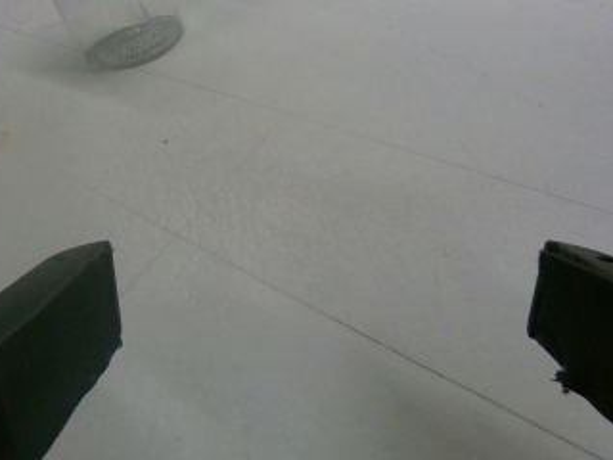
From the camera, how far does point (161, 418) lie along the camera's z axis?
0.458 feet

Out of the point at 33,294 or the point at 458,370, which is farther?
the point at 458,370

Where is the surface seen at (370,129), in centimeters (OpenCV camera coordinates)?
(3.2, -5.1, 21.3)

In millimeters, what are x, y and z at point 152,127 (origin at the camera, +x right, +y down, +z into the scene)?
(-89, -59, 234)

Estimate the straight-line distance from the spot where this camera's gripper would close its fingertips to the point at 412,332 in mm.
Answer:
58

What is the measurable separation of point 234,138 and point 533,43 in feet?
0.581

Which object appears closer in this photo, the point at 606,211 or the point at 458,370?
the point at 458,370

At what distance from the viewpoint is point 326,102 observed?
0.754ft

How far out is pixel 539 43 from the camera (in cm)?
24.0

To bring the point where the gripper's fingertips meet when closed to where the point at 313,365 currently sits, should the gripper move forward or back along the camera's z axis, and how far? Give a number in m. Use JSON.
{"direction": "forward", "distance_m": 0.033}

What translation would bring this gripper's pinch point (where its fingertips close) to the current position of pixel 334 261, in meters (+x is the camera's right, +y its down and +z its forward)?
(0.008, 0.006, 0.057)

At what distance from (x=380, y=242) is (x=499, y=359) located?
0.196ft

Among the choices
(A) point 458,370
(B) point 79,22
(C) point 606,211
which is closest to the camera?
(A) point 458,370

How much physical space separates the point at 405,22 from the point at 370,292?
0.642ft

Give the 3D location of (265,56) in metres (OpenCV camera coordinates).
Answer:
(-0.026, -0.111, 0.264)

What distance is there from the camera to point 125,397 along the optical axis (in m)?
0.145

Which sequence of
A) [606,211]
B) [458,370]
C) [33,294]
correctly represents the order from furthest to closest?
[606,211], [458,370], [33,294]

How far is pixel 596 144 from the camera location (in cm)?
19.2

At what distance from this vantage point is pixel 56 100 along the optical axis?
26.2cm

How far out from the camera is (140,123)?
9.34 inches

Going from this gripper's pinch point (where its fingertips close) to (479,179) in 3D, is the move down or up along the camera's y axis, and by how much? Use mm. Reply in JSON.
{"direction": "up", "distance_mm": 29}

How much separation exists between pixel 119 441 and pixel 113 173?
0.439ft

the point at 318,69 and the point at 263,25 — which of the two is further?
the point at 263,25

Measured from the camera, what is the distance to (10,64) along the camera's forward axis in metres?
0.299

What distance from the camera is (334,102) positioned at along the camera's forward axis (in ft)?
0.752

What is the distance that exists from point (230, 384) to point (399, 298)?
0.068 meters
